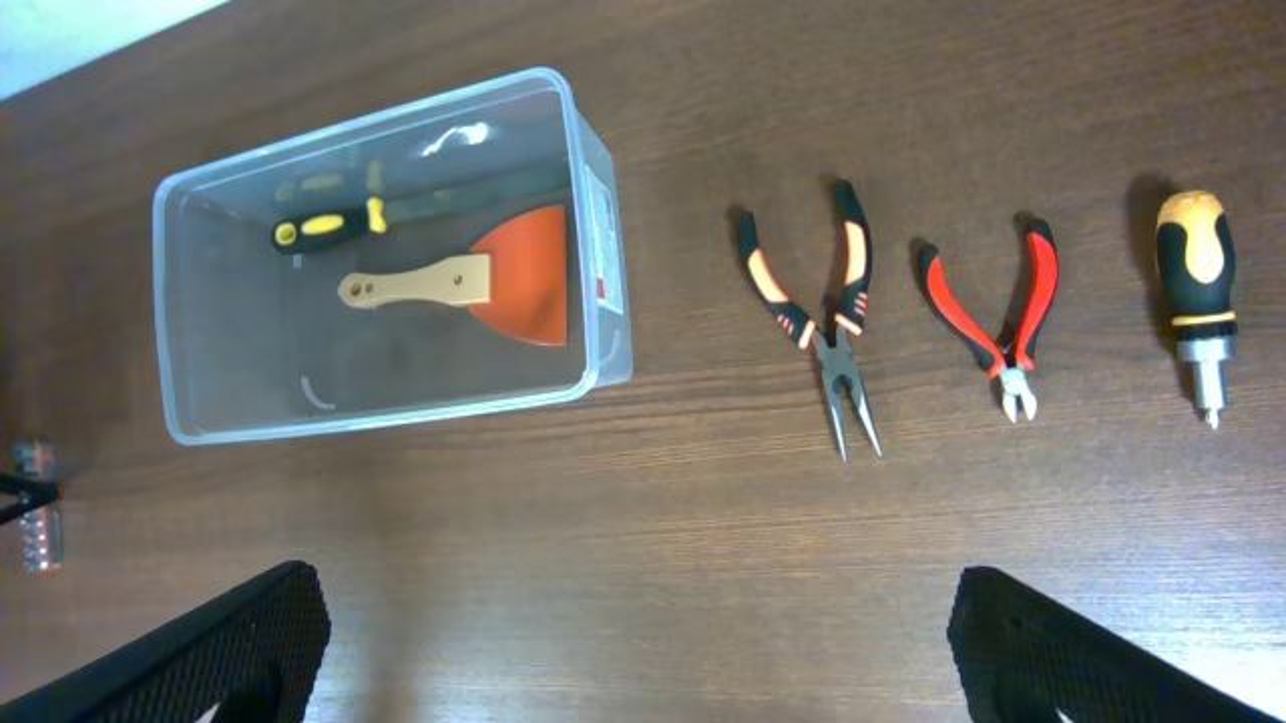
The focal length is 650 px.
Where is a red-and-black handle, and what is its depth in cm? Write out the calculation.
Pixel: (792, 318)
Edges: (737, 224), (806, 344)
Size in the image = √((806 - 737)² + (344 - 224)²) = 138 px
Actual size ≈ 8.7 cm
Distance from the camera = focal length × actual size / size in the image = 650 × 8.7 / 138 = 41.0 cm
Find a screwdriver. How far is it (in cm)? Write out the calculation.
Pixel: (1194, 237)
Edges: (1194, 191), (1200, 410)
Size in the image = √((1200 - 1194)² + (410 - 191)²) = 219 px
Actual size ≈ 11.2 cm
Distance from the camera = focal length × actual size / size in the image = 650 × 11.2 / 219 = 33.2 cm
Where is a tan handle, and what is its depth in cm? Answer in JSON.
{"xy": [453, 282], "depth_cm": 46.1}
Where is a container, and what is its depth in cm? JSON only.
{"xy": [288, 364], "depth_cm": 52.9}
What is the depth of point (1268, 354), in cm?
33.3
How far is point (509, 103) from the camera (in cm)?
37.5
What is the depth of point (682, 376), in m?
0.427
